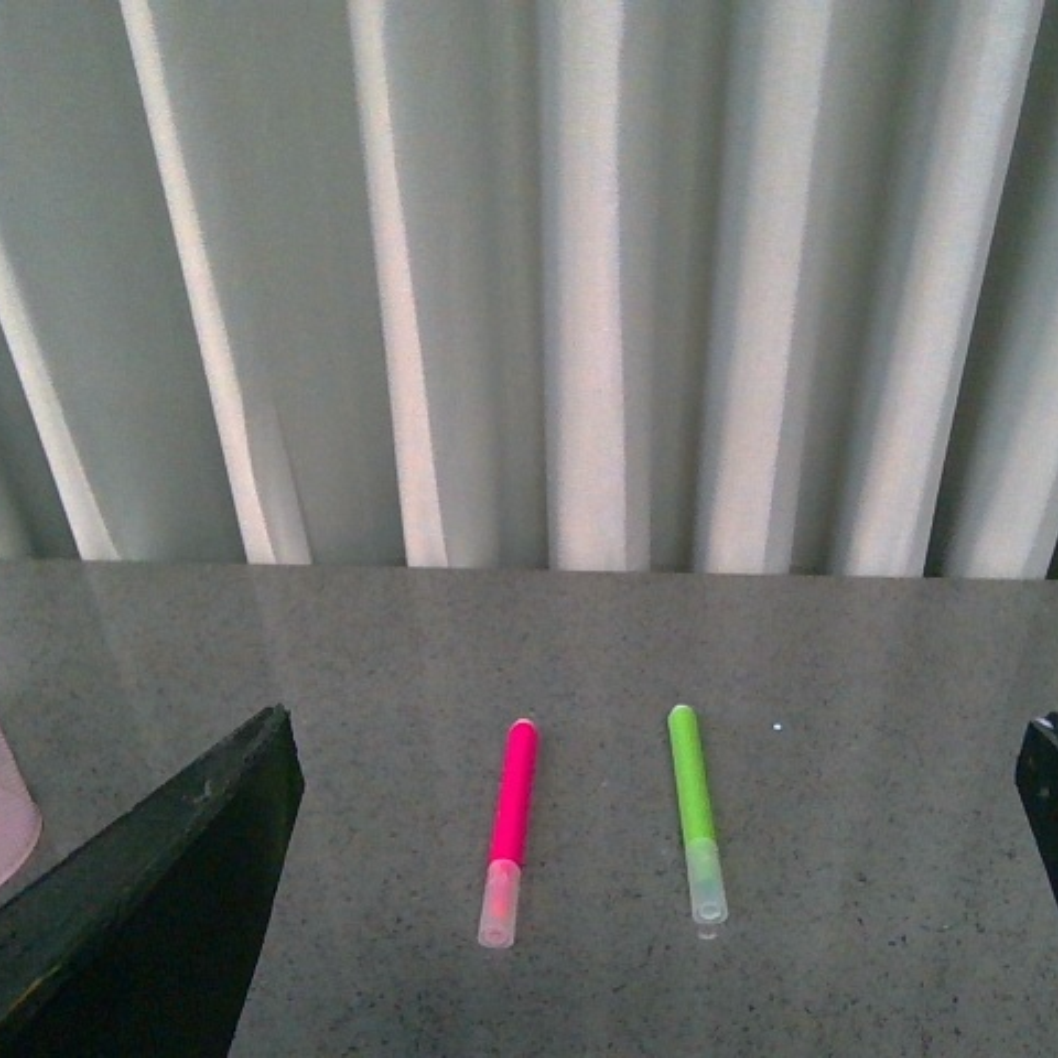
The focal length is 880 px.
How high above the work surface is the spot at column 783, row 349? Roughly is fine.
about 173 mm
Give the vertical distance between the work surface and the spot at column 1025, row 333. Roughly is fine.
about 183 mm
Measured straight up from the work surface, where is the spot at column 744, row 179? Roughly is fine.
about 274 mm
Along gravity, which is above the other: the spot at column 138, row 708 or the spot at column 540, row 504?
the spot at column 540, row 504
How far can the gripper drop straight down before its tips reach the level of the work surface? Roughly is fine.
about 266 mm
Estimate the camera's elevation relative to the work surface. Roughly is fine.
about 334 mm
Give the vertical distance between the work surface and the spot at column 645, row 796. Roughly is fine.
about 0 mm
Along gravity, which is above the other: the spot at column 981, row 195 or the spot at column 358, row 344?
the spot at column 981, row 195
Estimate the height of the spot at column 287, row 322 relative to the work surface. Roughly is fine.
about 182 mm
